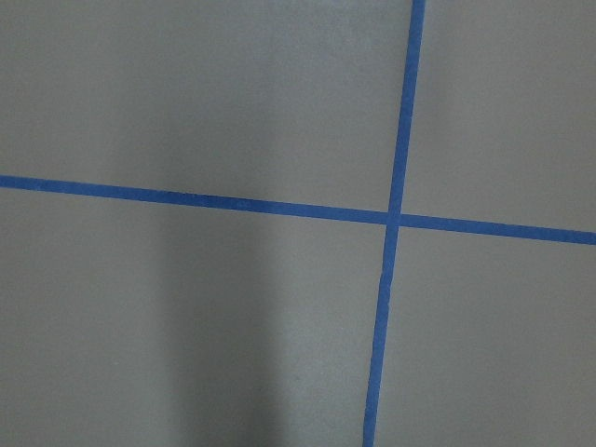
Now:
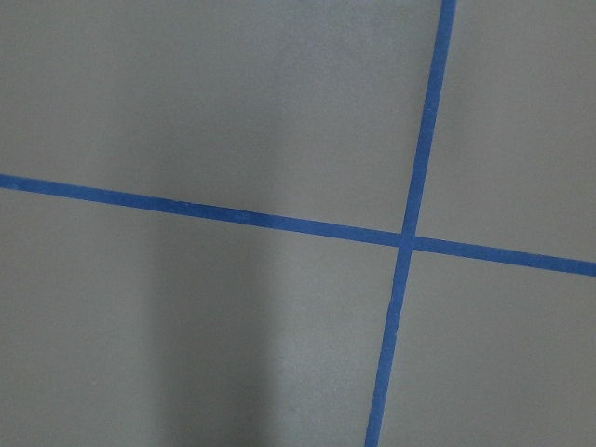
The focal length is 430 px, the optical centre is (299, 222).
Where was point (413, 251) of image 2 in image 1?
[400, 228]
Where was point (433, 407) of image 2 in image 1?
[426, 369]
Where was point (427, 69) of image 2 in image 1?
[403, 63]
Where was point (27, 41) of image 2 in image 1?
[42, 56]
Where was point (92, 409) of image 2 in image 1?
[115, 388]
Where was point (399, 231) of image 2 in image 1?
[385, 210]
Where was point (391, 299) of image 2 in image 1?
[382, 272]
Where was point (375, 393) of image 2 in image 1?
[372, 359]
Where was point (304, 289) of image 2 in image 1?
[303, 267]
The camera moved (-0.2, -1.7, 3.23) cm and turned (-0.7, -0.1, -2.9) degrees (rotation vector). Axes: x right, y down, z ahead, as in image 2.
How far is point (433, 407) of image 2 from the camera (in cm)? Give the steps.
Match in image 1: (426, 369)
Lens distortion: small
With the camera's turn undone = (426, 369) rotated by (0.7, 0.1, 2.9) degrees = (419, 369)
Shift in y = 369 − 407 = -38 px
Pixels from centre = 369 − 222 = 147 px
Depth = (focal length × move down − pixels from centre × move ahead) ÷ shift = (430 × (-1.7) − 147 × 3.23) ÷ (-38) = (-731 − 474.81) ÷ (-38) = -1205.81 ÷ (-38) = 31.7 cm
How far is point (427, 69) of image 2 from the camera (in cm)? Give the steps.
Match in image 1: (403, 63)
Lens distortion: small
With the camera's turn undone = (403, 63) rotated by (0.7, 0.1, 2.9) degrees = (412, 62)
Shift in x = 412 − 427 = -15 px
Pixels from centre = 412 − 299 = 113 px
Depth = (focal length × move right − pixels from centre × move ahead) ÷ shift = (430 × (-0.2) − 113 × 3.23) ÷ (-15) = (-86 − 364.99) ÷ (-15) = -450.99 ÷ (-15) = 30.1 cm
